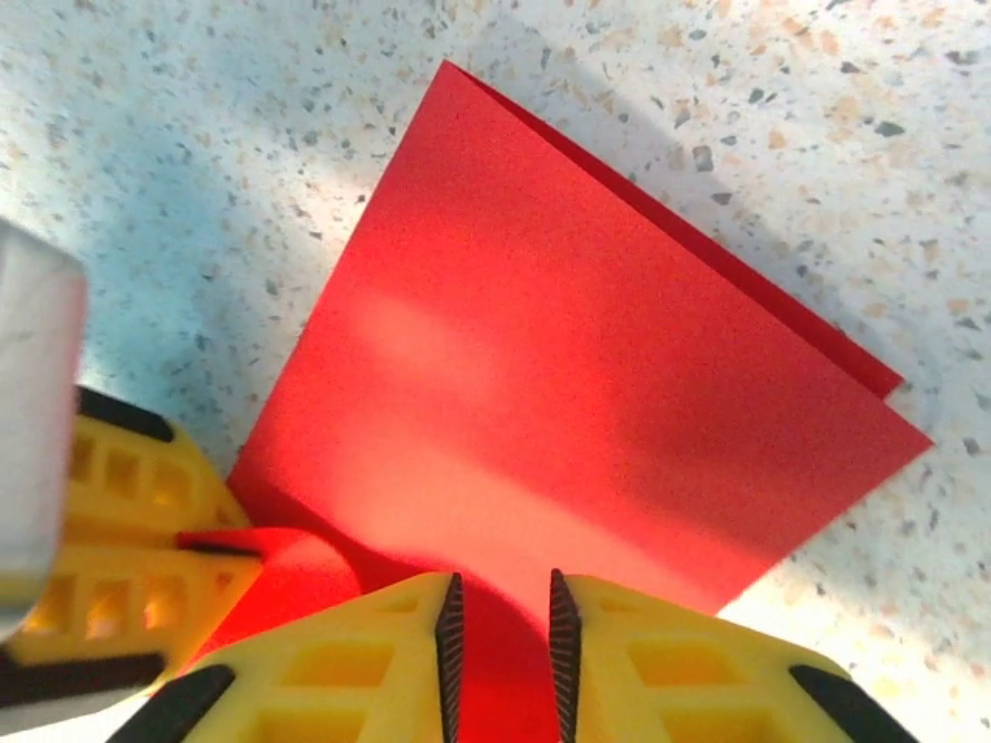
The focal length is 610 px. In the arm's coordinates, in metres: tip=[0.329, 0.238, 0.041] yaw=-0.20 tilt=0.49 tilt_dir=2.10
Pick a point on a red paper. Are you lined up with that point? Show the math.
Red paper: at (531, 386)
Going straight down, the gripper lands at: (560, 532)
Gap right in the image ≈ -0.005 m
Gap up in the image ≈ 0.031 m
Image right, in the arm's axes = (cos(yaw), sin(yaw)) = (cos(-0.20), sin(-0.20)) = (0.980, -0.199)
Image up, in the arm's axes = (-sin(yaw), cos(yaw)) = (0.199, 0.980)
Move = gap right × image right + gap up × image up = -0.005 × (0.980, -0.199) + 0.031 × (0.199, 0.980) = (0.001, 0.031) m
Target = tip + move = (0.329, 0.238) + (0.001, 0.031) = (0.330, 0.269) m
Distance to move = √(0.001² + 0.031²) = 0.031 m
Lined up (within 0.02 m)? 0.031 ≥ 0.02, so no
